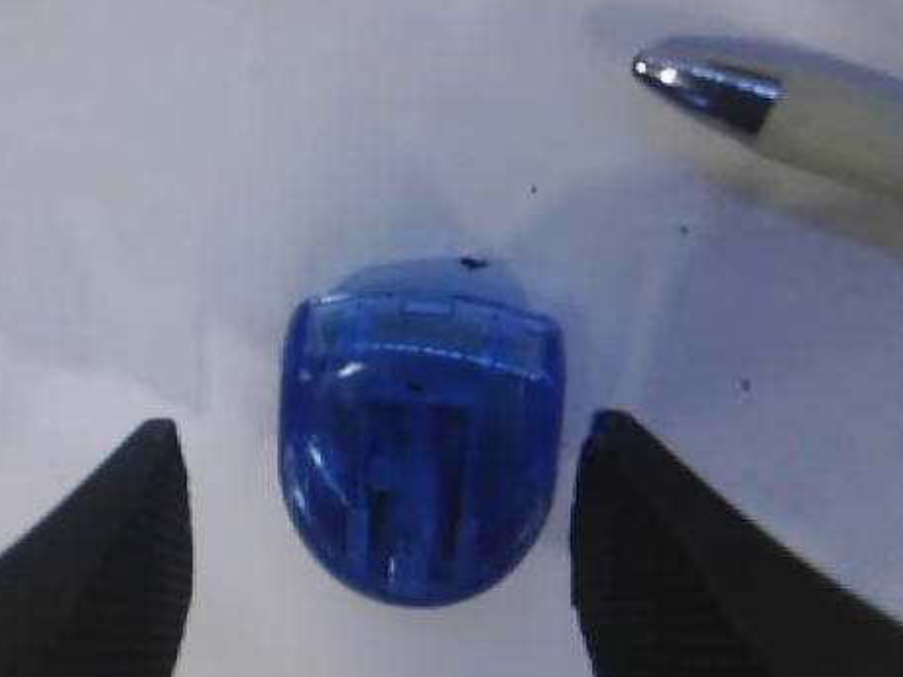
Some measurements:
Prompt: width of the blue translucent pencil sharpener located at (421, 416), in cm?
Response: 3.6 centimeters

